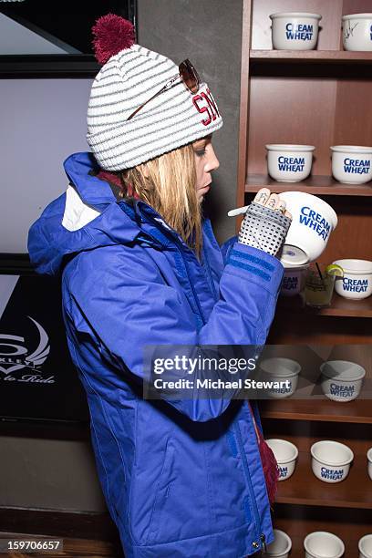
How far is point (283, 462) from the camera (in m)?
2.03
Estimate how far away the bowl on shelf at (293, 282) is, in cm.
174.2
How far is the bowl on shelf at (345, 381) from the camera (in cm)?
189.5
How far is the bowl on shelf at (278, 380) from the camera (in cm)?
188.7
